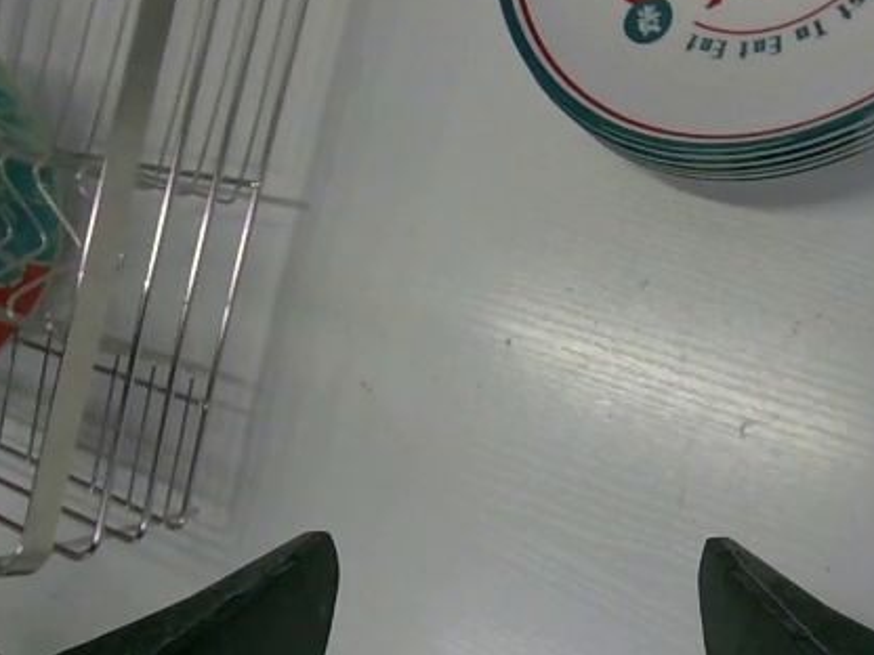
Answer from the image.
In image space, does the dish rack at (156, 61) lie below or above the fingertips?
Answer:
Above.
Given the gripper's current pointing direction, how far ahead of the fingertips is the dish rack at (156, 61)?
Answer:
Roughly 22.6 cm.
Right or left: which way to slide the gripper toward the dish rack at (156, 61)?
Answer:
Left.
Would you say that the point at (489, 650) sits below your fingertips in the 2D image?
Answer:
Yes.
